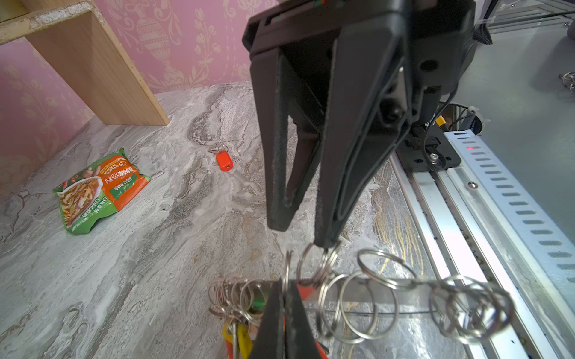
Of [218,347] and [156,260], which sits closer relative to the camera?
[218,347]

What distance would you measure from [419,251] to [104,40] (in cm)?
54.9

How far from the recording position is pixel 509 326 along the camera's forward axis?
0.547 ft

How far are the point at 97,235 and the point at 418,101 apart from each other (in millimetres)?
409

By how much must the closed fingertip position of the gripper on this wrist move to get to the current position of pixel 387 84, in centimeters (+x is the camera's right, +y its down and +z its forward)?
(3.9, -8.2, -1.9)

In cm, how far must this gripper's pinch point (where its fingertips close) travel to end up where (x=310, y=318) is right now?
12.7

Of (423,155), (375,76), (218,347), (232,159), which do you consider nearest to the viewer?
(375,76)

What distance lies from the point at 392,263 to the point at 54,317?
381mm

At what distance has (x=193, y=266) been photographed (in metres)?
0.242

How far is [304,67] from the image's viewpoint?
3.87 inches

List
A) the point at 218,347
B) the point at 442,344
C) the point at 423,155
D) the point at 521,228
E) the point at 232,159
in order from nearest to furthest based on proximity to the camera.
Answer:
the point at 442,344 < the point at 218,347 < the point at 521,228 < the point at 423,155 < the point at 232,159

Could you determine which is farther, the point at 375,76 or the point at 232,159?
the point at 232,159

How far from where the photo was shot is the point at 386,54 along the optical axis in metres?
0.067

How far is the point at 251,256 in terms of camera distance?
239mm

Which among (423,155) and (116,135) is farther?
(116,135)

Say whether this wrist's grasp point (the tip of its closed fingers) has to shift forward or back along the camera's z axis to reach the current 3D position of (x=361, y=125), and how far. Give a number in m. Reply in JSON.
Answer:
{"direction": "back", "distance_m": 0.021}

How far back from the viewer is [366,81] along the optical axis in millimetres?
70

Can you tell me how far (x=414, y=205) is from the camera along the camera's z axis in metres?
0.248

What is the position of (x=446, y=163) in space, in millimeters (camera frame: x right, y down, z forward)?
(214, -16, 267)

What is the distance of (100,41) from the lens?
345 mm

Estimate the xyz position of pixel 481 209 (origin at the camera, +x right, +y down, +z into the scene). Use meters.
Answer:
(0.224, 0.036, 0.230)

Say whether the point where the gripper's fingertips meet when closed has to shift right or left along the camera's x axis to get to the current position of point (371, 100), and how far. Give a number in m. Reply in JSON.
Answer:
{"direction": "right", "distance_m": 0.031}

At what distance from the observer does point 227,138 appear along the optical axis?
0.394 m

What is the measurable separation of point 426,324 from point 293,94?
21.3 cm

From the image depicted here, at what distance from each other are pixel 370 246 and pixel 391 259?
0.024 m

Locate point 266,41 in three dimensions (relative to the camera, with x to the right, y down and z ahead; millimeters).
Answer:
(-9, -60, 96)

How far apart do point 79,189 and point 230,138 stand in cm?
26.5
